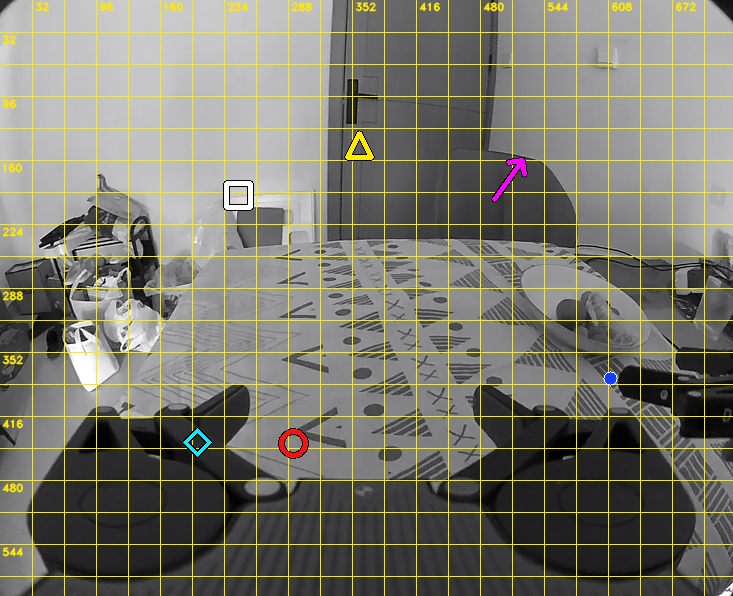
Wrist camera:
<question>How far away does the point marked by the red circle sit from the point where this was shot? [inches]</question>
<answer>9.9 in</answer>
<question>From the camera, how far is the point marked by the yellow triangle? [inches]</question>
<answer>62.5 in</answer>
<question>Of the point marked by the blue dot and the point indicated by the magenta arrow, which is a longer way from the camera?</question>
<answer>the point indicated by the magenta arrow</answer>
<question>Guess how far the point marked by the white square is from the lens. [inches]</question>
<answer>63.5 in</answer>
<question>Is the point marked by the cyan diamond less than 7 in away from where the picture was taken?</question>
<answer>yep</answer>
